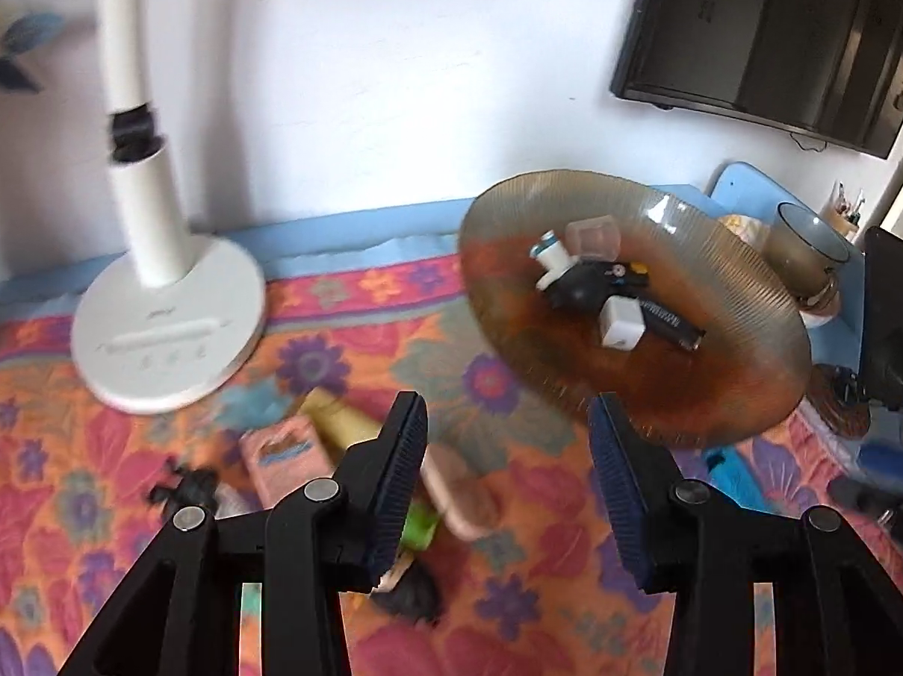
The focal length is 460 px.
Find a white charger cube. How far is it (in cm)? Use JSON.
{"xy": [622, 324], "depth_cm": 33.0}
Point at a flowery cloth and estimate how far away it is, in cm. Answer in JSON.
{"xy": [523, 668], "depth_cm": 16.5}
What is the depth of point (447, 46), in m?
0.352
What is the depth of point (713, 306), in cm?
38.6
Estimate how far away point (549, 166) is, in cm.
50.0
